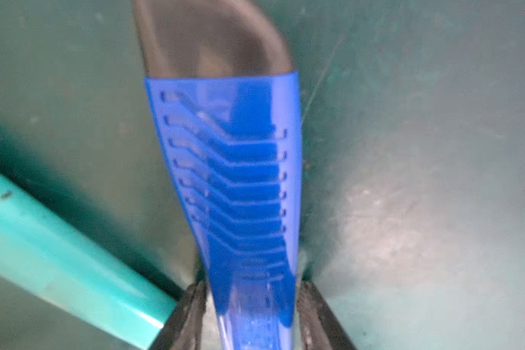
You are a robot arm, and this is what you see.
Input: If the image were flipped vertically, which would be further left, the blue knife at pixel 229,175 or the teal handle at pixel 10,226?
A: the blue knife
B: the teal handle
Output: B
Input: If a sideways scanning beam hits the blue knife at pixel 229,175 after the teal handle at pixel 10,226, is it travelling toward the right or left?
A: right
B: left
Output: A
